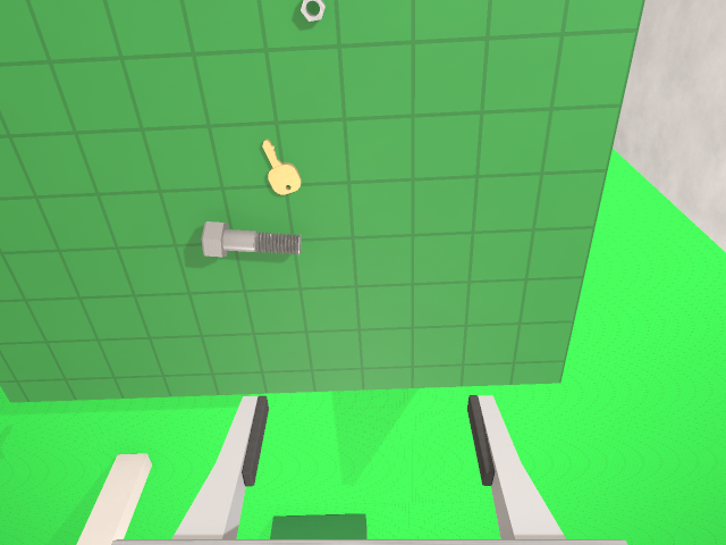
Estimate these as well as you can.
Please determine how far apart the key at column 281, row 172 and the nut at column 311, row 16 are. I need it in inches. about 4.0 inches
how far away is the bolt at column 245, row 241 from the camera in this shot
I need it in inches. about 15.0 inches
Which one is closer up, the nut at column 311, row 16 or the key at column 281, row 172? the nut
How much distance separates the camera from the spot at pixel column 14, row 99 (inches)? about 13.6 inches
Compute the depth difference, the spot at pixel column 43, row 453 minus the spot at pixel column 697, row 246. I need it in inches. about 16.8 inches
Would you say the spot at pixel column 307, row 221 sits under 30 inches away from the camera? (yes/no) yes
